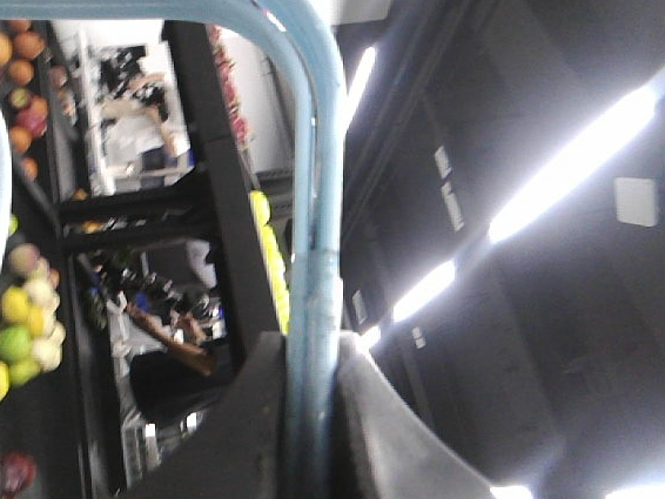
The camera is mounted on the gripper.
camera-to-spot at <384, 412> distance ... 0.087 m
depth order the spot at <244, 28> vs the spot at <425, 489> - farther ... The spot at <244, 28>
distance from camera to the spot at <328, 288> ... 0.111 m
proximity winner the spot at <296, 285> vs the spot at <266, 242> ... The spot at <296, 285>
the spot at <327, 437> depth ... 0.103 m
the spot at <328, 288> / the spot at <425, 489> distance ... 0.048 m
